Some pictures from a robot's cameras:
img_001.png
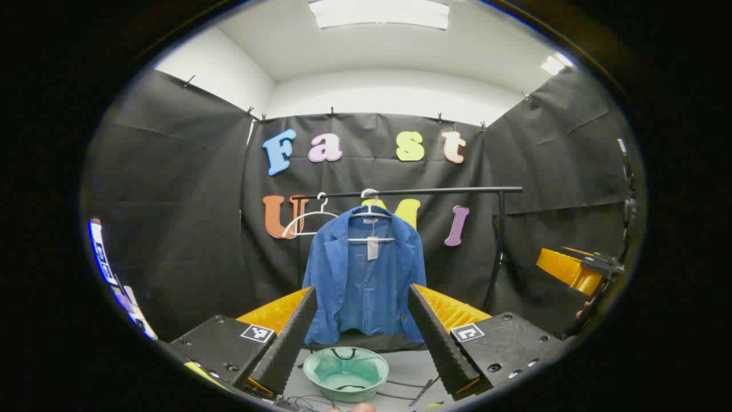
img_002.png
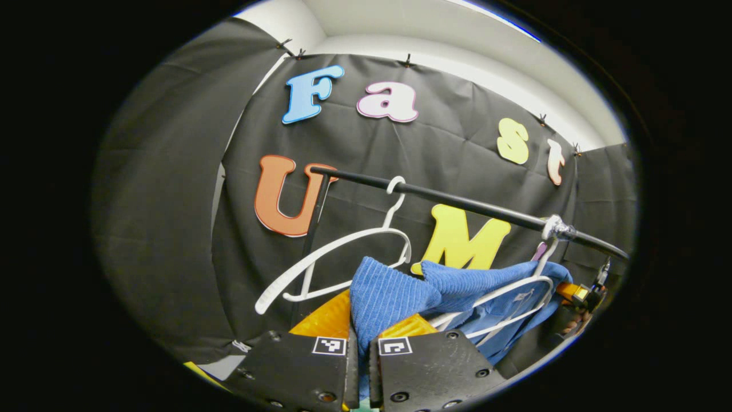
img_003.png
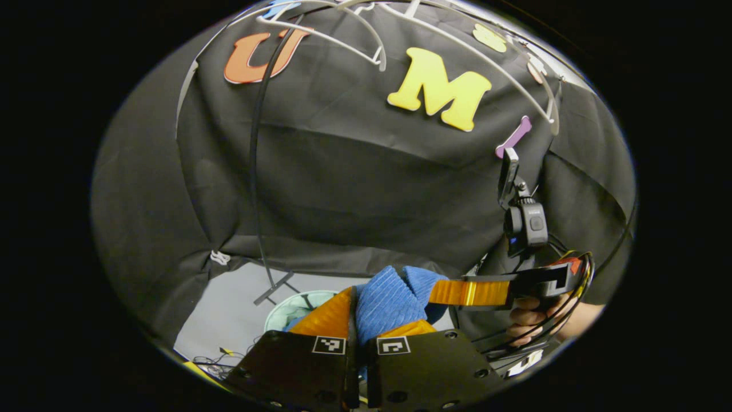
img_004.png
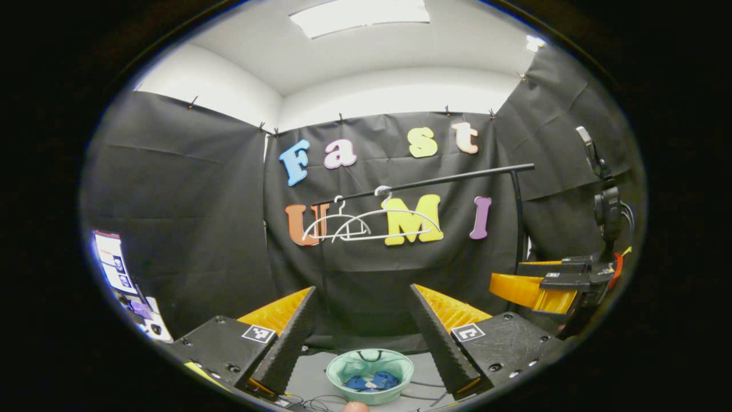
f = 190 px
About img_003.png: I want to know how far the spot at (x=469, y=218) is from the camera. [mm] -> 810
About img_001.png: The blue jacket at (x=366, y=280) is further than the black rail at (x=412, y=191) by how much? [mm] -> 84
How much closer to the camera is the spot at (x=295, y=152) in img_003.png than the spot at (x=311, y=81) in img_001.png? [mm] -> 1203
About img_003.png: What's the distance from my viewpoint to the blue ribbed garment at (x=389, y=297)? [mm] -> 98
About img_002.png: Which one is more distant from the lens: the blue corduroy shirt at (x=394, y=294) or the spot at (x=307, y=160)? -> spot at (x=307, y=160)
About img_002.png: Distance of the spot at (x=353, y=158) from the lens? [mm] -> 585
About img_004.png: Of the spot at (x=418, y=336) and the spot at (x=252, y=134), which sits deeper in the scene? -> spot at (x=252, y=134)
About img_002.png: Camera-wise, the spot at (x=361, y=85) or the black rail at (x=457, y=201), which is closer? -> black rail at (x=457, y=201)
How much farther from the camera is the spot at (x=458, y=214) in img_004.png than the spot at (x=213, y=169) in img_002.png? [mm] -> 434
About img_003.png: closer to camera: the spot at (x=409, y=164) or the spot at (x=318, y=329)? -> spot at (x=318, y=329)
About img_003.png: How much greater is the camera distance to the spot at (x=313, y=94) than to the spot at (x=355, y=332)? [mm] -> 332
